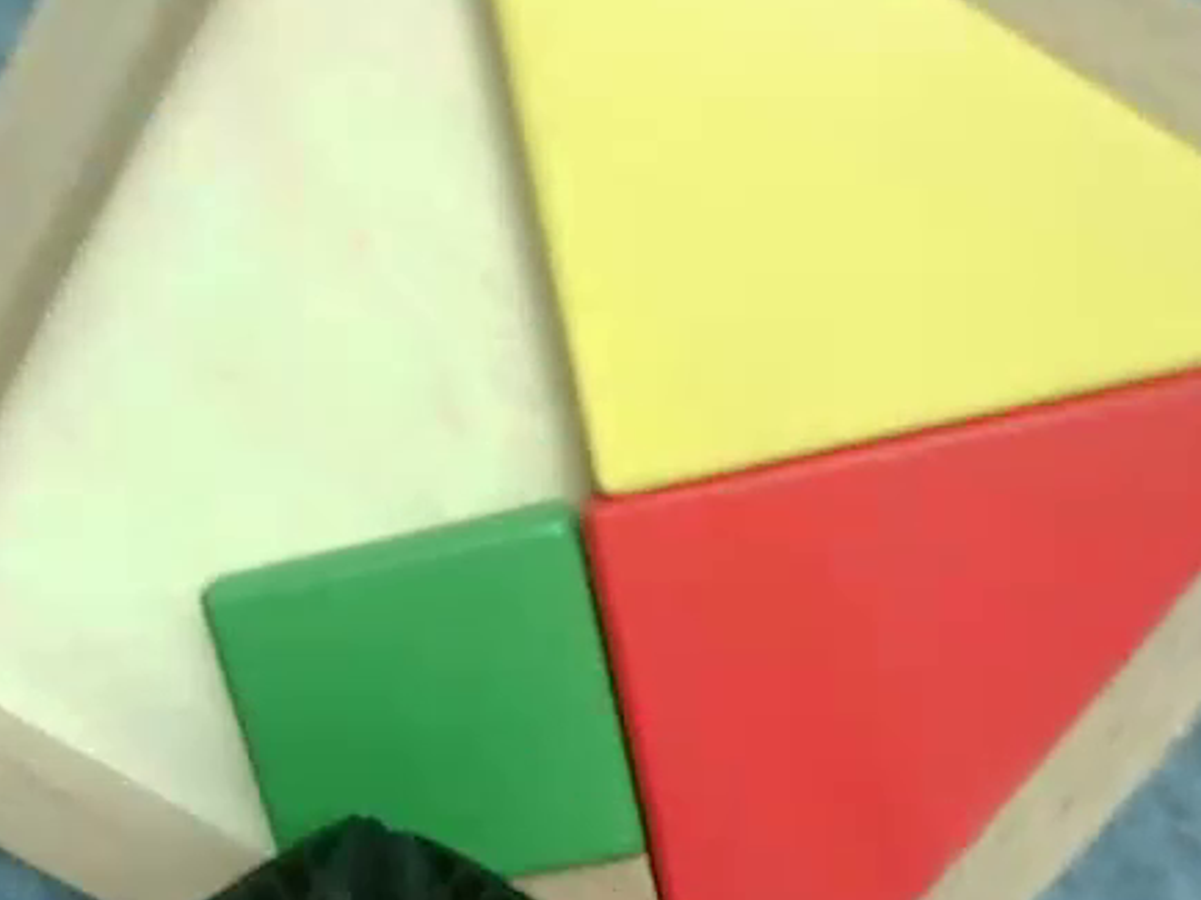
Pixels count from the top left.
### At which pixel can you see a yellow triangle, and how far away, in cm?
(848, 202), 10.3 cm

### Give a pixel on the green square, and its distance along the optical axis in cm.
(429, 688), 11.6 cm

### Point to the red triangle, then give the depth in cm.
(906, 655), 11.2 cm

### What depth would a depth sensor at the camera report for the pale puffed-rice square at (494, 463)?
no pale puffed-rice square in view

